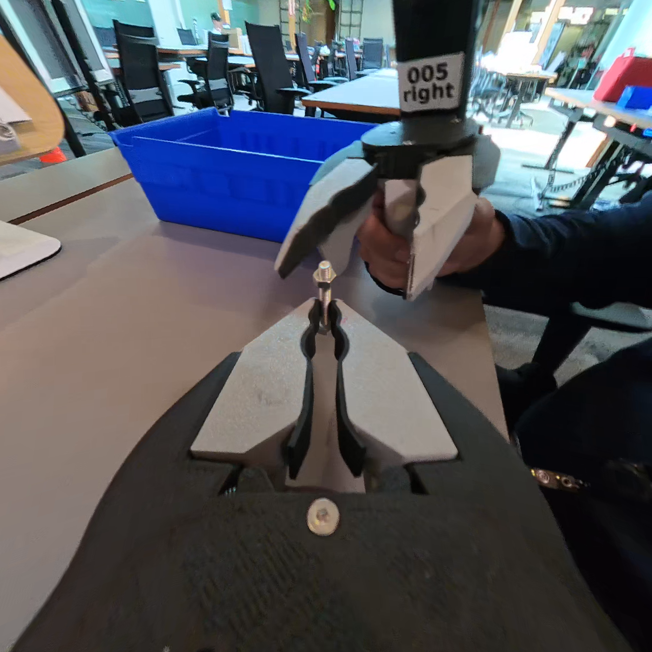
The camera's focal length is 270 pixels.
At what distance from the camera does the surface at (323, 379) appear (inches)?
8.3 in.
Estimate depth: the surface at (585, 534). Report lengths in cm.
20.9 cm.
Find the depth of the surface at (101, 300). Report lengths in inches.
10.4 in.
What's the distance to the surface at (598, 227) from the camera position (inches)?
12.0 in.
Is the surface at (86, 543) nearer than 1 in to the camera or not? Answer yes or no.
No.
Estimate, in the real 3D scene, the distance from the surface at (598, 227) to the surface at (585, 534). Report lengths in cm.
30.4 cm.
